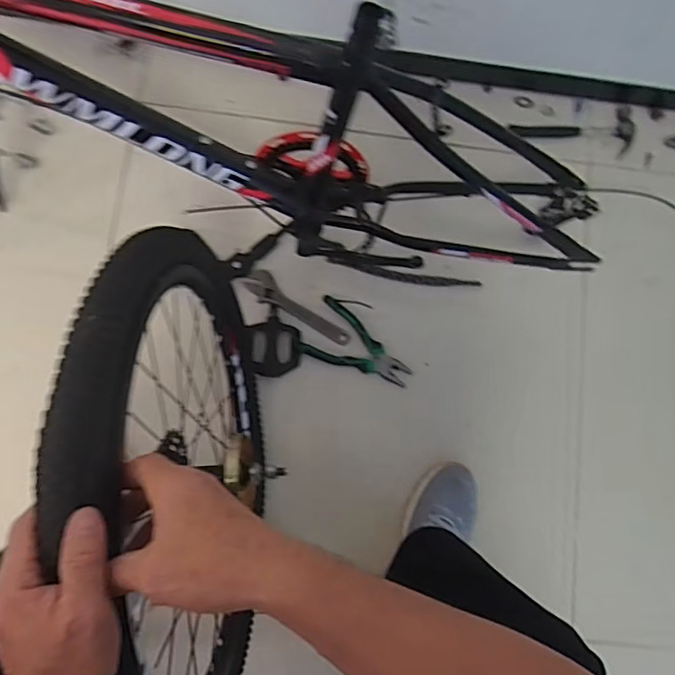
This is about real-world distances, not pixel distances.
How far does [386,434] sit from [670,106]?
751 mm

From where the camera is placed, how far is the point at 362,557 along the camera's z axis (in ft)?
2.70

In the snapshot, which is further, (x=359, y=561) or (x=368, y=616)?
(x=359, y=561)

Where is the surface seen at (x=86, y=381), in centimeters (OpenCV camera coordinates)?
(-17.2, 3.1, 39.0)

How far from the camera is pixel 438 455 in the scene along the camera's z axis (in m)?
0.84

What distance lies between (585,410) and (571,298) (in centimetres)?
18.5

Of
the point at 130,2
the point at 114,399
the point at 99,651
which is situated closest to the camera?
the point at 99,651

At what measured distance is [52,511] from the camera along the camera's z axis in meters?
0.36

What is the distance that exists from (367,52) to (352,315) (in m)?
0.42

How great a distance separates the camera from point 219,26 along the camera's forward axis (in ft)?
1.82

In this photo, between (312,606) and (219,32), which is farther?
(219,32)

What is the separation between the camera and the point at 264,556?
0.32 m

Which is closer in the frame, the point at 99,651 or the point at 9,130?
the point at 99,651

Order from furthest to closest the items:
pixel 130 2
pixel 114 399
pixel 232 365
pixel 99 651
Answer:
pixel 232 365 → pixel 130 2 → pixel 114 399 → pixel 99 651

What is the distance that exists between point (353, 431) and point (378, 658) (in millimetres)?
566

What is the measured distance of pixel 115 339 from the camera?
420mm

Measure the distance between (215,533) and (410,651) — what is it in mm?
128

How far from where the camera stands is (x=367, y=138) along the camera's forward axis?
97.1cm

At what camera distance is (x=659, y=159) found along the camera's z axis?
926 millimetres

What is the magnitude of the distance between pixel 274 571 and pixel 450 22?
2.734ft

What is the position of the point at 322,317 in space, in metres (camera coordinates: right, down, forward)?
(-0.023, -0.031, 0.893)

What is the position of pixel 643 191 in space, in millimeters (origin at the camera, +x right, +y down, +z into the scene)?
(517, -247, 938)

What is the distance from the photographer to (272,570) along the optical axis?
1.044ft
